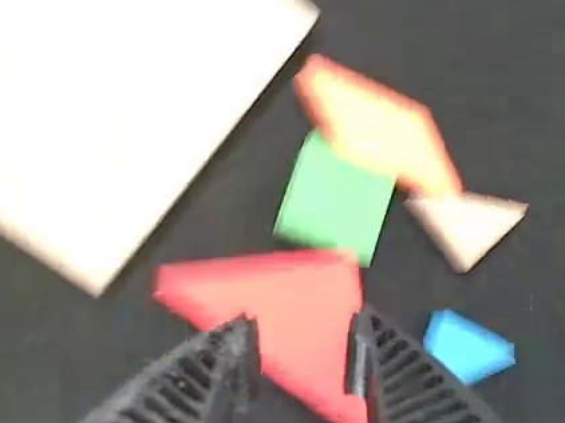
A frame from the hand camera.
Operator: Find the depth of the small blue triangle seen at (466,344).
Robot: Around 212 millimeters.
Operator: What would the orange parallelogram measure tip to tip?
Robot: It measures roughly 65 millimeters.
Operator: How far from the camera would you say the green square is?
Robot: About 203 millimeters from the camera.
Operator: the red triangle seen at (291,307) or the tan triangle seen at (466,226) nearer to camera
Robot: Closer: the red triangle
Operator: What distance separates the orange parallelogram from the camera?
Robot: 212 millimeters, roughly.
